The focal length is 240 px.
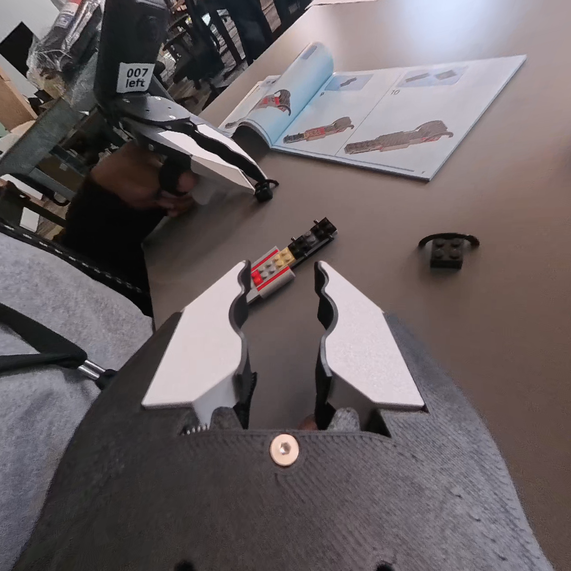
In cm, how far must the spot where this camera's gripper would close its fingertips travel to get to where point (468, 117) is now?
18.6

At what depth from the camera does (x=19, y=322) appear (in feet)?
0.55

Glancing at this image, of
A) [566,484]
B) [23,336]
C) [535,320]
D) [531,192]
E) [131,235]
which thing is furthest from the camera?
[131,235]

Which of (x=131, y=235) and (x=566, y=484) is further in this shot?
(x=131, y=235)

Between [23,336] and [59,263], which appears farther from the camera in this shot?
[59,263]

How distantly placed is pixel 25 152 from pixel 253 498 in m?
2.03

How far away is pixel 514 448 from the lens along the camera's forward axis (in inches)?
4.08

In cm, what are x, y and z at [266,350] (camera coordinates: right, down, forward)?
(-1.5, 4.9, 18.2)

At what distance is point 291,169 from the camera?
26.3 cm

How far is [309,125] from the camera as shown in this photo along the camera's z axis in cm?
27.9

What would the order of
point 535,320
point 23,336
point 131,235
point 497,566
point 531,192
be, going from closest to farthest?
1. point 497,566
2. point 535,320
3. point 531,192
4. point 23,336
5. point 131,235

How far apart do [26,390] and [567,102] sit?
38.8 centimetres

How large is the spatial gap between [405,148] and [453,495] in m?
0.23

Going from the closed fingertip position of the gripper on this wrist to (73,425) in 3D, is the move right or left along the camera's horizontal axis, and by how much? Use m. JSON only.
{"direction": "left", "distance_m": 0.137}

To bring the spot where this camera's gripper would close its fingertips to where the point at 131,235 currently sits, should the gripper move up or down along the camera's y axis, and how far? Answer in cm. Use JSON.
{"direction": "up", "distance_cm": 5.4}

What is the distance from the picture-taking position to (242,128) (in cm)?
36.0

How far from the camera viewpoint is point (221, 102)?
0.45m

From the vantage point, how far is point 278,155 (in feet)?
0.94

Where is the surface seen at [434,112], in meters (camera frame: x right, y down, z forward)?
(0.126, -0.146, 0.203)

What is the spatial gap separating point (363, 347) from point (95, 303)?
25.4cm

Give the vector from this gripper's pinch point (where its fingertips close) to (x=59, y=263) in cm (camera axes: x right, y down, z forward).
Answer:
(-22.0, -0.6, 8.2)

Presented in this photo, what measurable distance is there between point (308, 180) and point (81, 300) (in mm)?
242

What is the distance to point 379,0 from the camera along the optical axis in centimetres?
33.3

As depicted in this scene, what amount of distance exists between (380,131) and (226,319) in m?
0.23

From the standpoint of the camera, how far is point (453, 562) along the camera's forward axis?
0.125 feet

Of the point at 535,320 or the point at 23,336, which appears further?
the point at 23,336

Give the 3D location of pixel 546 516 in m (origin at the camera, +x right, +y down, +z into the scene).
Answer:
(0.101, 0.089, 0.093)
